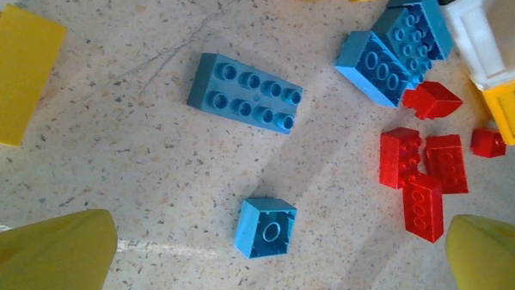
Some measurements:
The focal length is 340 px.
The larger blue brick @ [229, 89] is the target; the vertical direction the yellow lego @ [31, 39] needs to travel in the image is down.
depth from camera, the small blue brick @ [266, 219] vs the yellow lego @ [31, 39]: farther
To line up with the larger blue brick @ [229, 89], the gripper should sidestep left.
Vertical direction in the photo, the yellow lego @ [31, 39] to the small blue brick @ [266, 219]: down.
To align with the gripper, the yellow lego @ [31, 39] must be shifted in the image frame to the right.
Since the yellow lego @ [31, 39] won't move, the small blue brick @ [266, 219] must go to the left in the image to meet it.
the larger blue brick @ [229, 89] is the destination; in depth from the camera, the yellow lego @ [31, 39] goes farther
